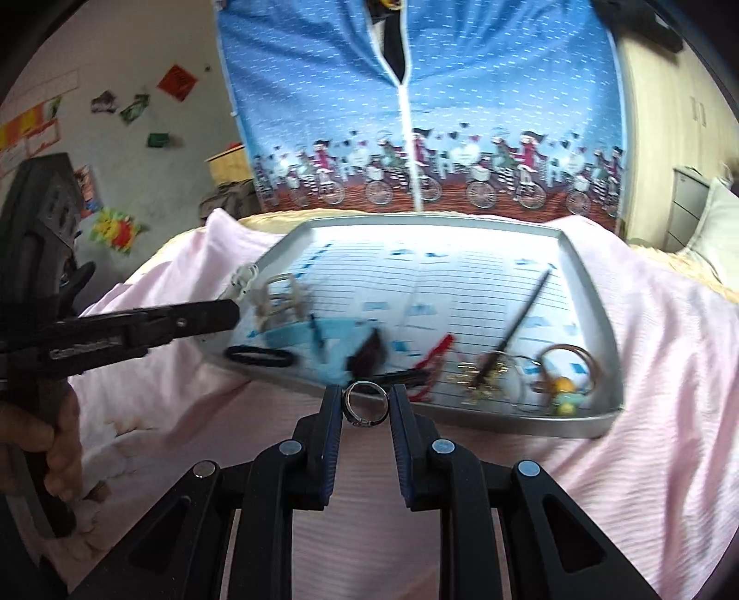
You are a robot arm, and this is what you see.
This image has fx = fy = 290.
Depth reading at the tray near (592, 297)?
~185 mm
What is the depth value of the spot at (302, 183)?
~1042 mm
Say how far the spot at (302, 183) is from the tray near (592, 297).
~1109 mm
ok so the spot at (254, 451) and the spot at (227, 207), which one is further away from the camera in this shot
the spot at (227, 207)
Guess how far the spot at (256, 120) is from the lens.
~914 mm
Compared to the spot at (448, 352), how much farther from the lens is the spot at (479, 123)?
~446 mm
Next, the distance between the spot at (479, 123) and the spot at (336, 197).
~604 mm
